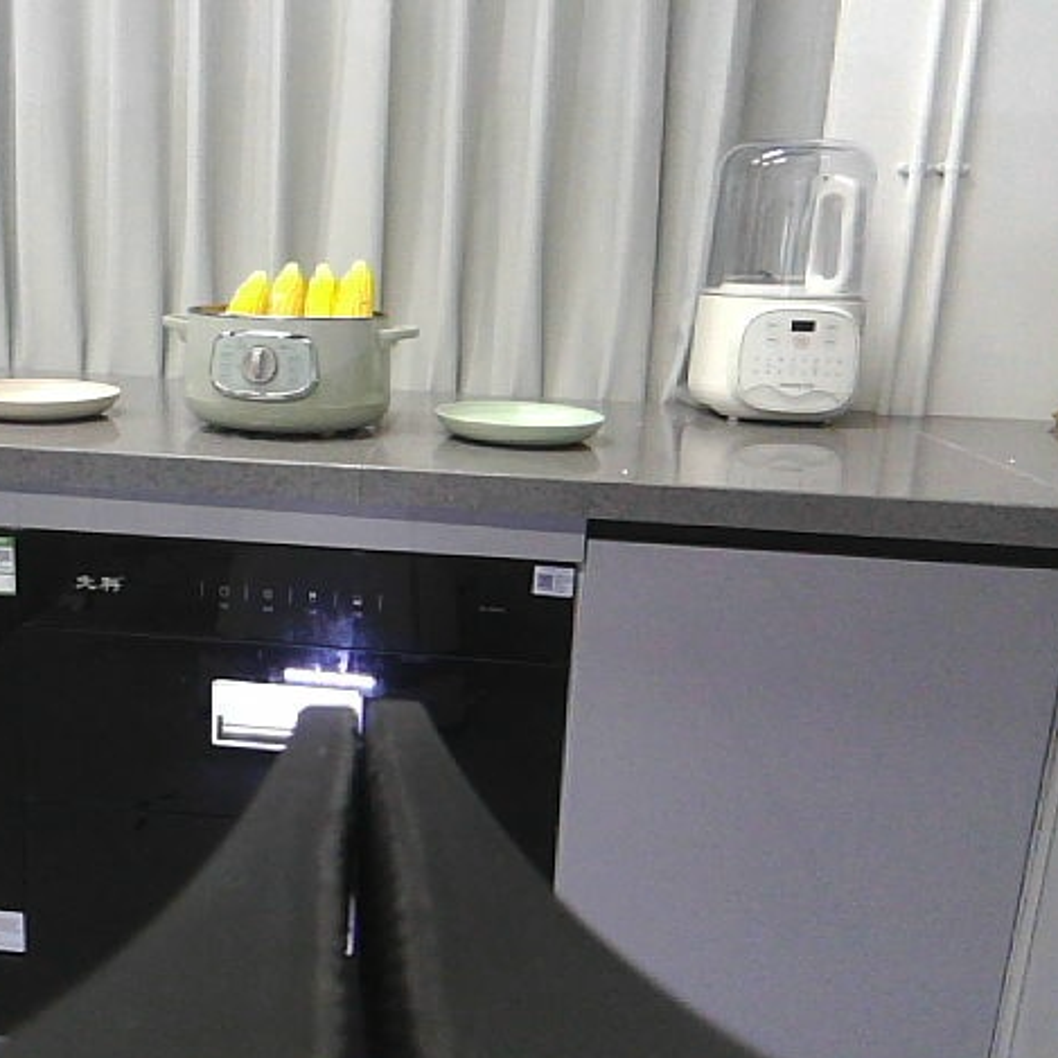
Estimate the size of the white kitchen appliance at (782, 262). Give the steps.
True span ≈ 35.1 cm
Endpoints: (768, 417), (794, 144)
Apparent span = √((794 − 768)² + (417 − 144)²) = 274 px
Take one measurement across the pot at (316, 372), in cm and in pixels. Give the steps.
True span ≈ 24.4 cm
Endpoints: (186, 367), (389, 376)
Apparent span = √((389 − 186)² + (376 − 367)²) = 203 px
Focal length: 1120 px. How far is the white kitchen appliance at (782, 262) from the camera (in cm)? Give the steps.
Depth = focal length × true span ÷ apparent span = 1120 × 35.1 ÷ 274 = 143.5 cm
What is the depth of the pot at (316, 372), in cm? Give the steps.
Depth = focal length × true span ÷ apparent span = 1120 × 24.4 ÷ 203 = 134.6 cm
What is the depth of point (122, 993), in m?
0.07
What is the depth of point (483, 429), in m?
1.23
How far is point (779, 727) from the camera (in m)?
1.13
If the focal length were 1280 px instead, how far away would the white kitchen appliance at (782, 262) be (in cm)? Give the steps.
Depth = focal length × true span ÷ apparent span = 1280 × 35.1 ÷ 274 = 164.0 cm
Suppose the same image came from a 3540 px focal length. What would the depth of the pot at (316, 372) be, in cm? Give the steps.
Depth = focal length × true span ÷ apparent span = 3540 × 24.4 ÷ 203 = 425.5 cm
